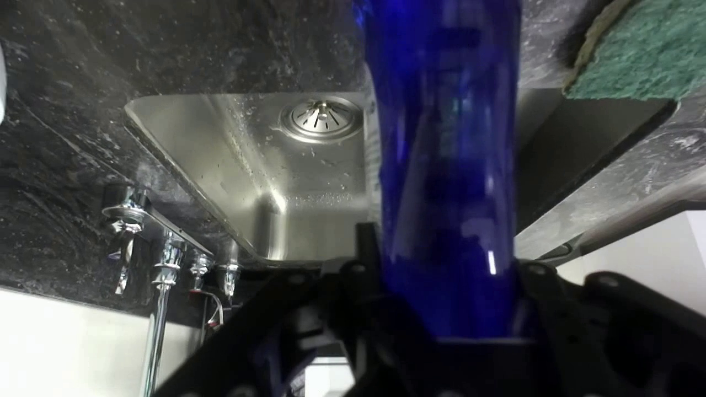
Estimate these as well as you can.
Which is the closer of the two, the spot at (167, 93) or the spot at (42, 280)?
the spot at (167, 93)
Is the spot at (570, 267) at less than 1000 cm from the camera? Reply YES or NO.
YES
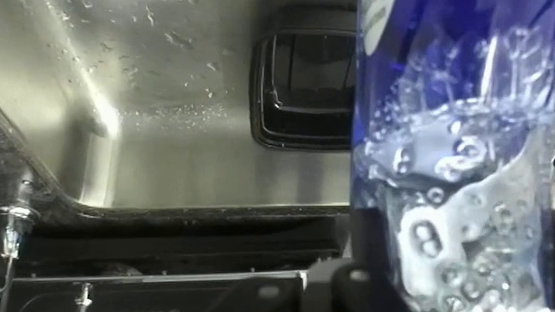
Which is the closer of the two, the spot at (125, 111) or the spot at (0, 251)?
the spot at (0, 251)
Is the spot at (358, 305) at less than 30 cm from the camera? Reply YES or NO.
YES
